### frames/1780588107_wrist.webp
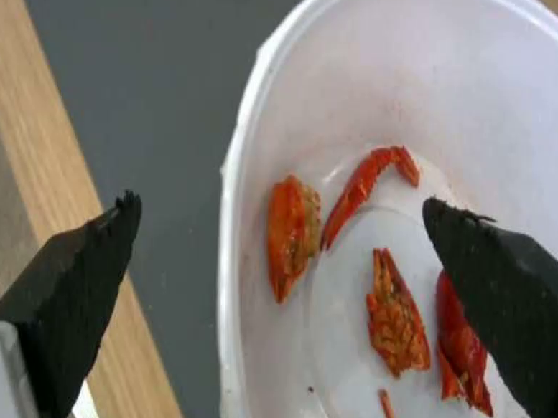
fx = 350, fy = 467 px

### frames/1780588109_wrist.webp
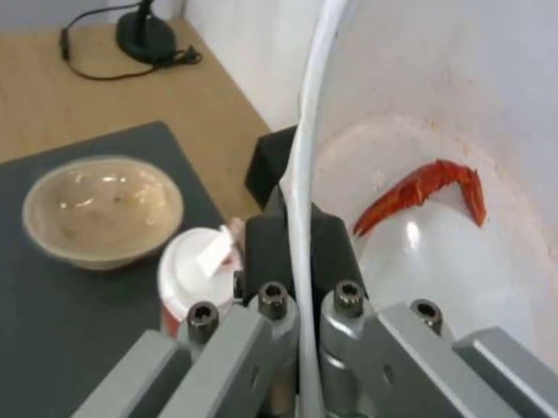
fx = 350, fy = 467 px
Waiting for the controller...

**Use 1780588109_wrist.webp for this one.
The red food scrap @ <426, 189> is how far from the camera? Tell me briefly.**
About 20.2 centimeters from the camera.

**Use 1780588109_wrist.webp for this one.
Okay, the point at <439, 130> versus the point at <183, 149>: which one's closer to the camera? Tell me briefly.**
The point at <439, 130> is nearer.

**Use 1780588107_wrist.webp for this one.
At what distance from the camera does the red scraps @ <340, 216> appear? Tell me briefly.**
Close to 21.7 centimeters.

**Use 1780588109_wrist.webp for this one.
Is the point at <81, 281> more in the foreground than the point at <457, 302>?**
no

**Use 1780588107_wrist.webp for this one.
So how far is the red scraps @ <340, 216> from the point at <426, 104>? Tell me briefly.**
Close to 7.8 centimeters.

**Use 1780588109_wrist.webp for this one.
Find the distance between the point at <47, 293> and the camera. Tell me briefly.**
That's 47.4 centimeters.

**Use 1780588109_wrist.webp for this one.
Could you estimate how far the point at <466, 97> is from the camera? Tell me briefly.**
About 20.0 centimeters.

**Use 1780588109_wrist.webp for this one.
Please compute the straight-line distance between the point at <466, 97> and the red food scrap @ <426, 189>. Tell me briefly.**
Looks like 4.4 centimeters.

